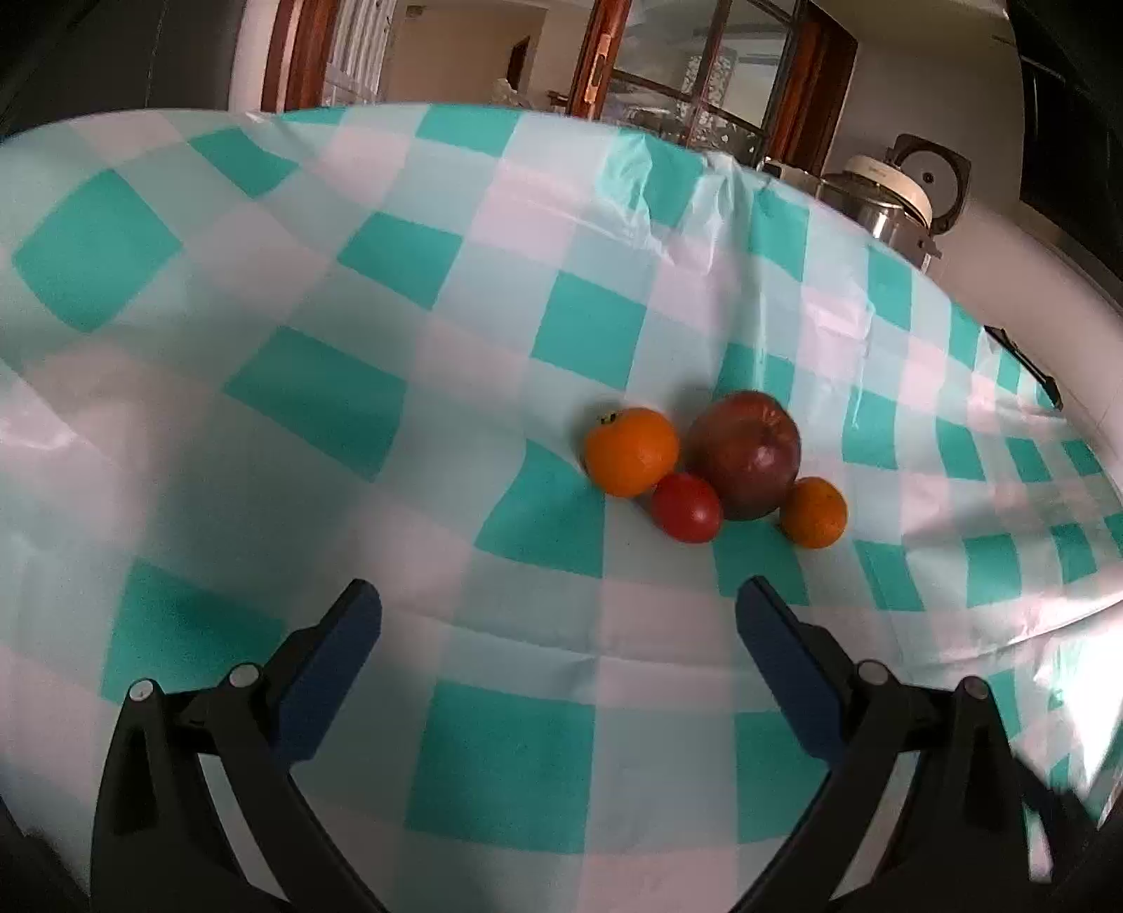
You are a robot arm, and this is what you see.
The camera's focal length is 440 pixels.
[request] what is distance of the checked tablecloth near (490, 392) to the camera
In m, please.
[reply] Approx. 0.202 m
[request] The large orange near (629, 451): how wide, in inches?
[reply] Approx. 1.9 in
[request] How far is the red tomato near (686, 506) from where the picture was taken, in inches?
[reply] Approx. 7.5 in
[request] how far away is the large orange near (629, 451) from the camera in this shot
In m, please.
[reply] Approx. 0.195 m
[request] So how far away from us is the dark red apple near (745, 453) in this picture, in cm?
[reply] Approx. 19.4 cm
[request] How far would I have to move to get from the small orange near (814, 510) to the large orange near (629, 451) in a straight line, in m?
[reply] Approx. 0.107 m
